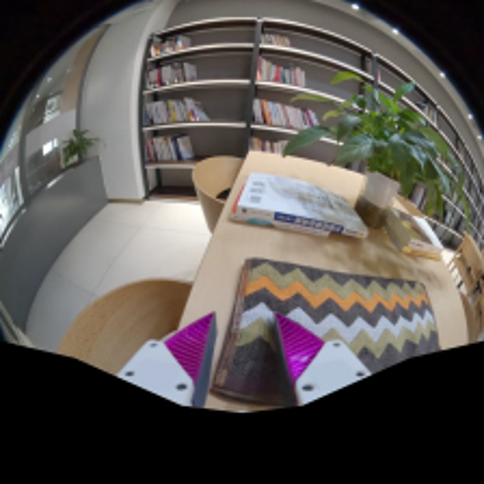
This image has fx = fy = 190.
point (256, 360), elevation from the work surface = 0.6 inches
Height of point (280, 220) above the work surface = 0.8 inches
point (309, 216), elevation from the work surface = 1.3 inches
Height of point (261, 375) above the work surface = 0.6 inches
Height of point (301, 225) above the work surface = 0.6 inches
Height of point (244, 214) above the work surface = 0.7 inches
